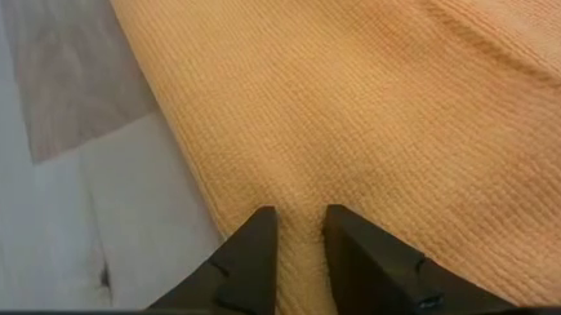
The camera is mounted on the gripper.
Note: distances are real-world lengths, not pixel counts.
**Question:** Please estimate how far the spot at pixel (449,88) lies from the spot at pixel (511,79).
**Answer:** 18 mm

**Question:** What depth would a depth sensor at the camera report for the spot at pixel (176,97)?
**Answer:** 126 mm

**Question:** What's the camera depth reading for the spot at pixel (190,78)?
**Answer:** 130 mm

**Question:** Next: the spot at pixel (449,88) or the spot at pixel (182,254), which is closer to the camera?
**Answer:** the spot at pixel (182,254)

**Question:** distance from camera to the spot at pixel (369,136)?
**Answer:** 116 mm

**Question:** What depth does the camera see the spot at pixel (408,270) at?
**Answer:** 71 mm

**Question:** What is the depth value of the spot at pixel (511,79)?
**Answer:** 124 mm

